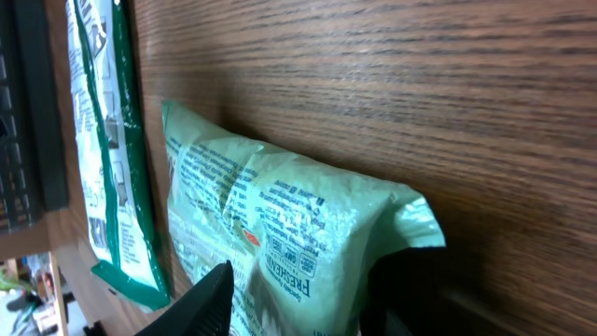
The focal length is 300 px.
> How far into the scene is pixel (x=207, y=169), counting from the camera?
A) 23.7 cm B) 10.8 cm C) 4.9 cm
B
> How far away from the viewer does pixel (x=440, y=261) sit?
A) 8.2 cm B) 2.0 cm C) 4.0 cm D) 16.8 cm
A
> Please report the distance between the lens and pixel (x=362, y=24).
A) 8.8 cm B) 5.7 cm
A
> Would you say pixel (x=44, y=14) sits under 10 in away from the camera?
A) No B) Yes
A
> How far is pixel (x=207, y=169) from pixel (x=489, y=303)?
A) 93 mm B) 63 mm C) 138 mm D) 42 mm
A
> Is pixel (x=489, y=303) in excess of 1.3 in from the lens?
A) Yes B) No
A
